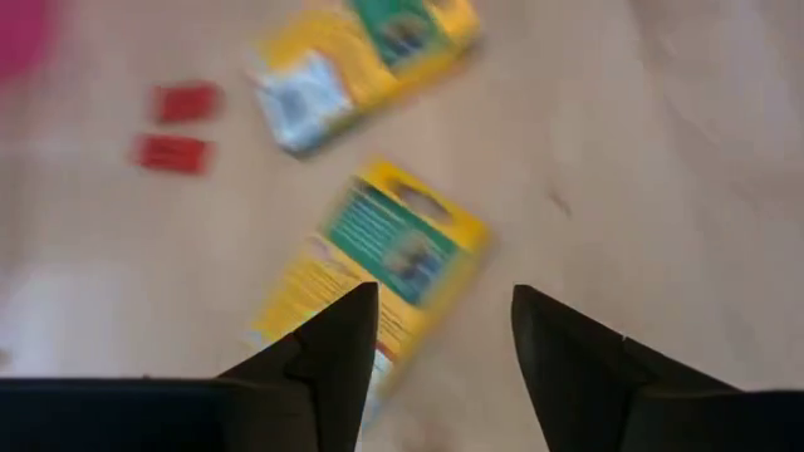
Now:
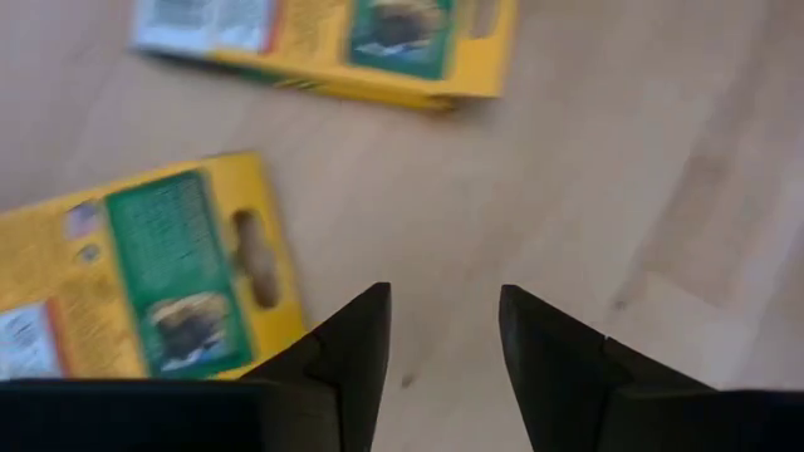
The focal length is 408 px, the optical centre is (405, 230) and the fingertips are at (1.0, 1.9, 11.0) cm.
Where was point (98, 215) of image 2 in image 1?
[331, 247]
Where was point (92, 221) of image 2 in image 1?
[330, 251]
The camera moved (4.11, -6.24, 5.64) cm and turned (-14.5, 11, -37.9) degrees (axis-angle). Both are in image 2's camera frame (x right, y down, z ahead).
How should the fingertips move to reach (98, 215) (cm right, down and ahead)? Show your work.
Same point in image 1: (331, 247)
Lens distortion: small
Corrected for the turn = (331, 247) rotated by (14.5, -11, 37.9) degrees = (288, 67)
Shift in x = 288 - 98 = 190 px
Pixels from centre = 288 - 405 = -117 px
Depth = (focal length × move right - pixels from centre × move ahead) / shift = (408 × 4.11 - (-117) × 5.64) / 190 = (1676.88 - (-659.88)) / 190 = 2336.76 / 190 = 12.3 cm
Right of the camera ≈ -9.4 cm
Down from the camera ≈ -0.5 cm
From the fingertips = (right, down, depth) - fingertips = (-9.4, -0.5, 12.3) - (1.0, 1.9, 11.0) = (-10.4, -2.4, 1.3) cm
Between the fingers? no
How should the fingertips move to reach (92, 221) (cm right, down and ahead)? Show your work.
Same point in image 1: (330, 251)
Lens distortion: small
Corrected for the turn = (330, 251) rotated by (14.5, -11, 37.9) degrees = (285, 70)
Shift in x = 285 - 92 = 193 px
Pixels from centre = 285 - 405 = -120 px
Depth = (focal length × move right - pixels from centre × move ahead) / shift = (408 × 4.11 - (-120) × 5.64) / 193 = (1676.88 - (-676.8)) / 193 = 2353.68 / 193 = 12.2 cm
Right of the camera = (x - centre x) × depth / focal length = (92 - 405) × 12.2 / 408 = -9.4 cm
Down from the camera = (y - centre y) × depth / focal length = (221 - 230) × 12.2 / 408 = -0.3 cm
From the fingertips = (right, down, depth) - fingertips = (-9.4, -0.3, 12.2) - (1.0, 1.9, 11.0) = (-10.4, -2.2, 1.2) cm
Between the fingers? no
